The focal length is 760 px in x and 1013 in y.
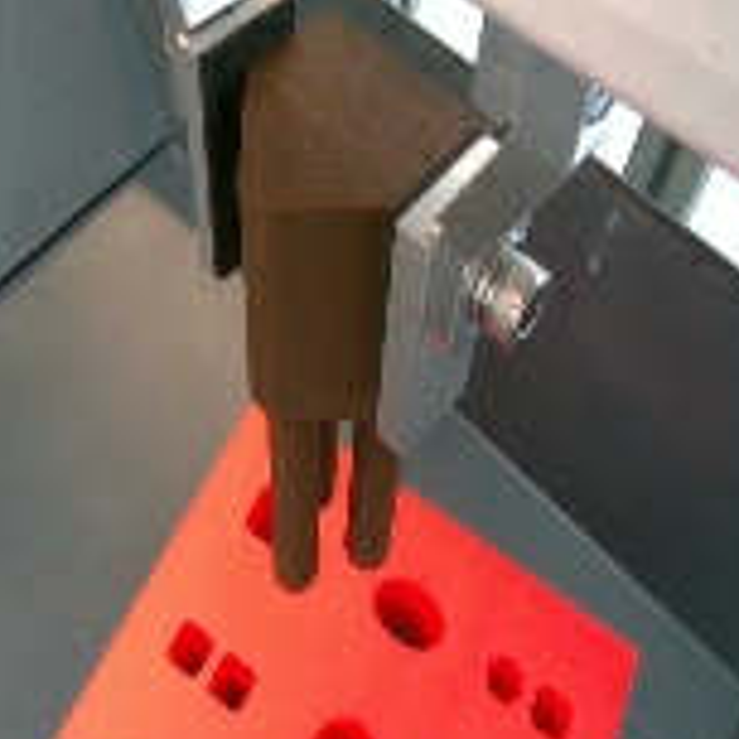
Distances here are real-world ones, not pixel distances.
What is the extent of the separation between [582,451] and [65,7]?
421 mm

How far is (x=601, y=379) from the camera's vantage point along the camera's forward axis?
0.436m

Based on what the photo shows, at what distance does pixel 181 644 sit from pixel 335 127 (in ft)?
0.956

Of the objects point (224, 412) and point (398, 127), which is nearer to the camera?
point (398, 127)

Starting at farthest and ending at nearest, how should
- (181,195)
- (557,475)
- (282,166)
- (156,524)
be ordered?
1. (181,195)
2. (557,475)
3. (156,524)
4. (282,166)

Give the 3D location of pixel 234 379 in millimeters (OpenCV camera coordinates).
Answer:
(-90, 5, 495)

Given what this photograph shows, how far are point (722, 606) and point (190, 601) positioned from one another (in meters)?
0.295

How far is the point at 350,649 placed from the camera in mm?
372

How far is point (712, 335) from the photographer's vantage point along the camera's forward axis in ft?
1.284

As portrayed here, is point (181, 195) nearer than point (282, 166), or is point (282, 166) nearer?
point (282, 166)

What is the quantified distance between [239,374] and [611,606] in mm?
255

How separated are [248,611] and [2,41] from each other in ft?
1.152

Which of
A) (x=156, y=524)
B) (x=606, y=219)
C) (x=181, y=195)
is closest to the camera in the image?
(x=606, y=219)

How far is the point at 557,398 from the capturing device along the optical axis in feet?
1.501

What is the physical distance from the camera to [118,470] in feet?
1.492

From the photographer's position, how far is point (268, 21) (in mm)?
142

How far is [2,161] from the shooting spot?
50.6 cm

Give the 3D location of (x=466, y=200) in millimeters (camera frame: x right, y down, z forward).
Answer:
(14, -19, 118)

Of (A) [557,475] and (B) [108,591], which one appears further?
(A) [557,475]

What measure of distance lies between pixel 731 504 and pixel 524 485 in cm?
11.8

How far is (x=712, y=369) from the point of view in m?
0.397

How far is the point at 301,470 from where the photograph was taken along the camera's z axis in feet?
0.513

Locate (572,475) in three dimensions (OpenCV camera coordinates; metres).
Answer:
(0.122, 0.049, 0.468)
